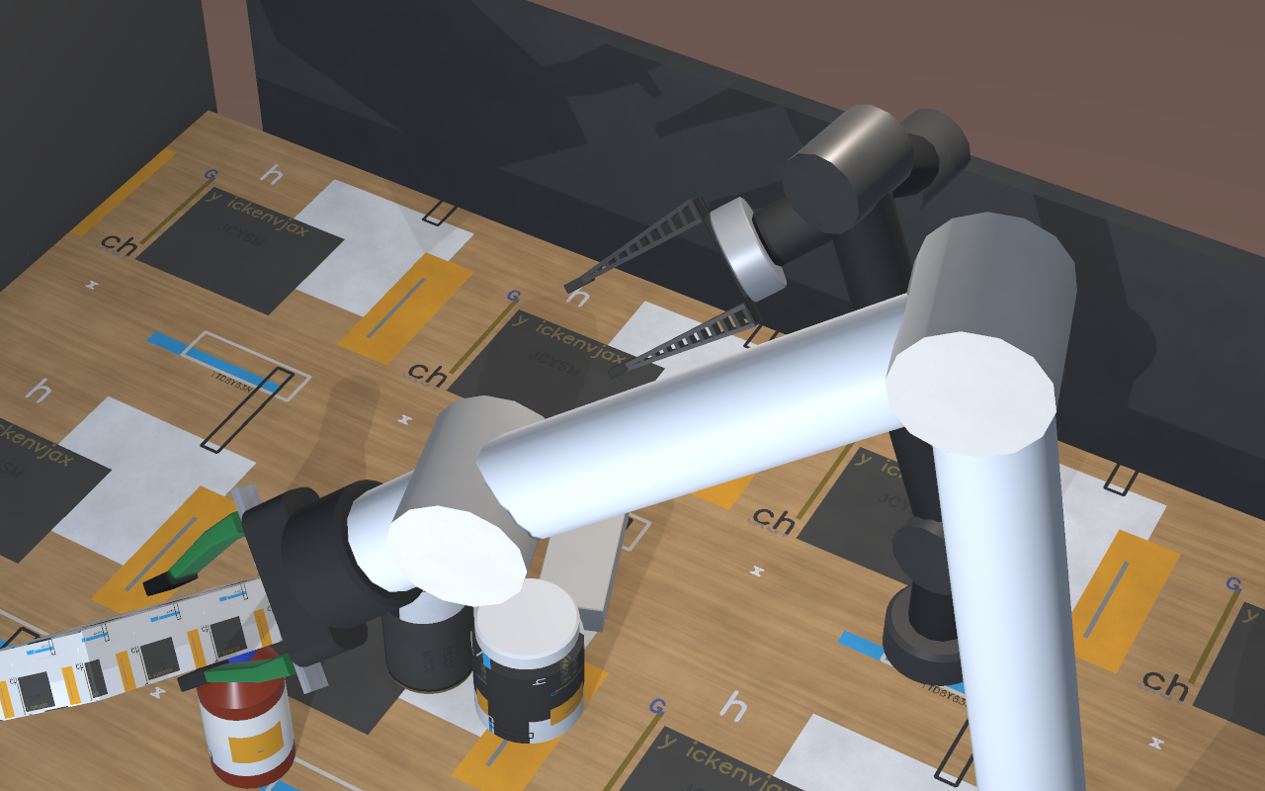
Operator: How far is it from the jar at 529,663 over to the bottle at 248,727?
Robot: 0.6 ft
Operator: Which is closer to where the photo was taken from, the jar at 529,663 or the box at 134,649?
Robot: the box
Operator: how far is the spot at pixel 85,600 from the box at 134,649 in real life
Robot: 1.5 ft
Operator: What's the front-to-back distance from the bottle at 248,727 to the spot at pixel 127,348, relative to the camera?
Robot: 1.2 ft
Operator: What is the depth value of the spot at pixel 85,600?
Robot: 5.7 ft
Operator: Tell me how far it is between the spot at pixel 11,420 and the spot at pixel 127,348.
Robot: 0.4 ft
